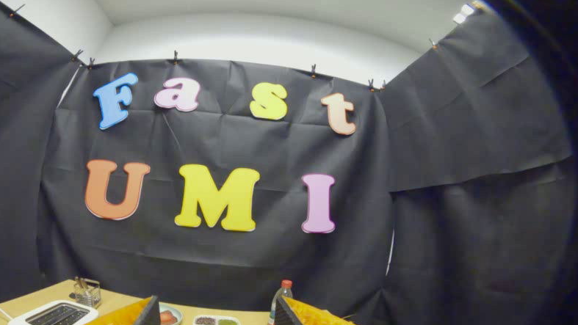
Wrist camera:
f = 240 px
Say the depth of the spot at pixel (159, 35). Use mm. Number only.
1228
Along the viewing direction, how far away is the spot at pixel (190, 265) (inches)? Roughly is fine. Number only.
33
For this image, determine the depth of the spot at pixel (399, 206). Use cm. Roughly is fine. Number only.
107
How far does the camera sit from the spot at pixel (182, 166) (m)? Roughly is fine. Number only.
0.98
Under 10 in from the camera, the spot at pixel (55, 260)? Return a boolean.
false
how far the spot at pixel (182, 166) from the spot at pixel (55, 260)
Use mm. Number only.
864
